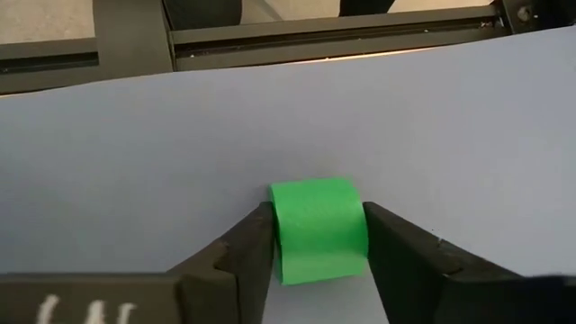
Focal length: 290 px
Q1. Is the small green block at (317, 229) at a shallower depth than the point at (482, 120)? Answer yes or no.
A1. Yes.

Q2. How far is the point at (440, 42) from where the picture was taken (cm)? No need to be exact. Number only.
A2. 15

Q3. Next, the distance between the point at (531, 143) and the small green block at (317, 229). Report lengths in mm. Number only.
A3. 127

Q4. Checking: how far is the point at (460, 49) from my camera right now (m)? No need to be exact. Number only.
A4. 0.15

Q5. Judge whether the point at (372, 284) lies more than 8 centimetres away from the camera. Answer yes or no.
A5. Yes.

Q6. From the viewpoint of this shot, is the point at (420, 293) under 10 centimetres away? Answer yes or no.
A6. Yes.

